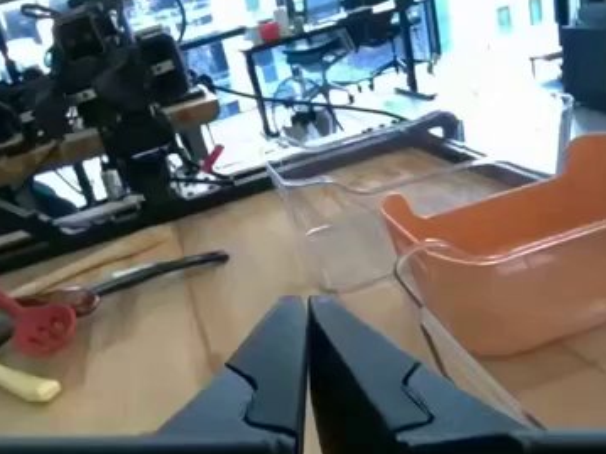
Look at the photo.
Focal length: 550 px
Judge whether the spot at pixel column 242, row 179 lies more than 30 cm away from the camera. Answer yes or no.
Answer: yes
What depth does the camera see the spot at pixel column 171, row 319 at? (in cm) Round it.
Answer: approx. 49 cm
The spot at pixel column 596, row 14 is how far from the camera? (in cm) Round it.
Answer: approx. 359 cm
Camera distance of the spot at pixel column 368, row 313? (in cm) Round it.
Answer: approx. 44 cm
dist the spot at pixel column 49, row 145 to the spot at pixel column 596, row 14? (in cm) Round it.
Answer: approx. 388 cm
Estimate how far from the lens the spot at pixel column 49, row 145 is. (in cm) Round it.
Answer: approx. 57 cm
